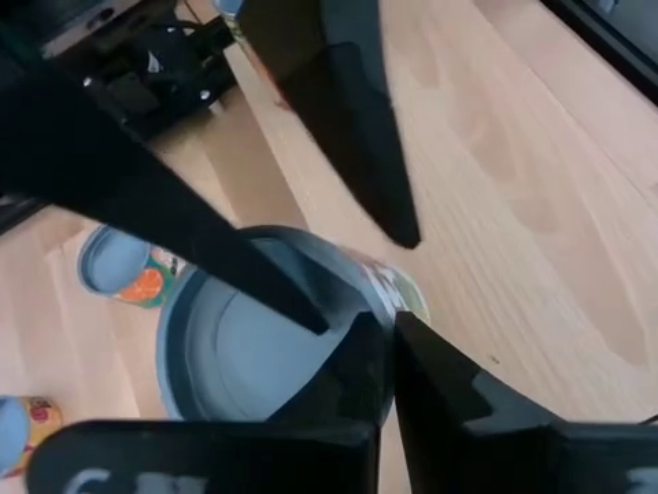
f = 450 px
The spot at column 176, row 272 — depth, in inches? Maybe 14.7 inches.
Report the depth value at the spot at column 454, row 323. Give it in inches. It's about 10.7 inches away.
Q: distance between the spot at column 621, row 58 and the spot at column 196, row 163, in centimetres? ~37.6 centimetres
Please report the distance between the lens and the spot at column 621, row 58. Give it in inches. 13.7 inches or so.
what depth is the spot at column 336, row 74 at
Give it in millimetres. Maybe 87 millimetres.
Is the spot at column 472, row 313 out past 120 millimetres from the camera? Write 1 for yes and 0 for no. 1
